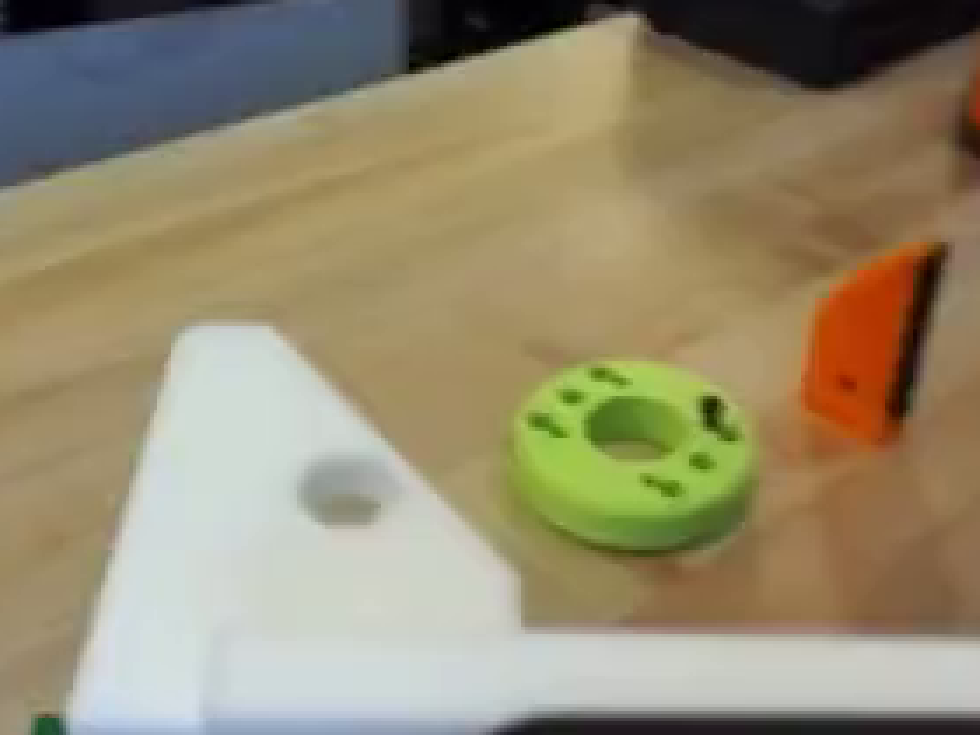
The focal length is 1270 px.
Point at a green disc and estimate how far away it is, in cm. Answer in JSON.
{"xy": [635, 439], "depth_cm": 49.0}
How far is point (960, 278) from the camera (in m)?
0.61
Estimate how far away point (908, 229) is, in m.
0.65
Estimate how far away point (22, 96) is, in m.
1.58
